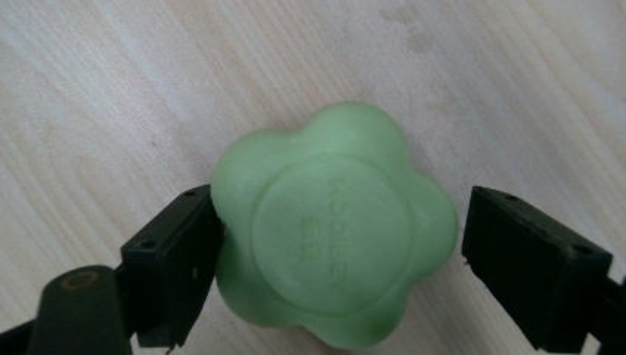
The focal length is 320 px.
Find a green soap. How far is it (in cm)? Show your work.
Location: (340, 219)
Opposite edges: (217, 271), (445, 193)
Apparent span = sqrt((445 - 217)^2 + (271 - 193)^2) = 241 px
Actual span: about 5.3 cm
Depth = focal length * actual span / apparent span = 320 * 5.3 / 241 = 7.0 cm
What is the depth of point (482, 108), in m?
0.106
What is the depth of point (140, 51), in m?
0.101
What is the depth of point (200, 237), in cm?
7.5
